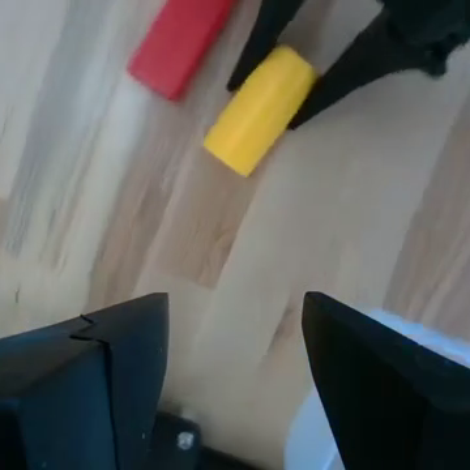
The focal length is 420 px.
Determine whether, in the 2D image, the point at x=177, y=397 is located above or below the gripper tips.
In the 2D image, the point at x=177, y=397 is below the gripper tips.
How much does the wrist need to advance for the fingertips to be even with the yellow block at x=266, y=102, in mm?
118 millimeters more.
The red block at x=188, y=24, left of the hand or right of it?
From what I can see, left.
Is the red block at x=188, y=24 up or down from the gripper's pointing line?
For pointing at the red block at x=188, y=24, the required vertical shift in the gripper's frame is up.
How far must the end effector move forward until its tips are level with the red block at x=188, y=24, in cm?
I'd say 14.4 centimeters.
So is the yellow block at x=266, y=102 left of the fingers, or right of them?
Easy: right.
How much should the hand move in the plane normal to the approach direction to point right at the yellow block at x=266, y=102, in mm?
It's 23 millimeters to the right and 48 millimeters up.
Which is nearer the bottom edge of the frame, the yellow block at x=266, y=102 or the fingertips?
The fingertips are closer to the bottom edge than the yellow block at x=266, y=102.
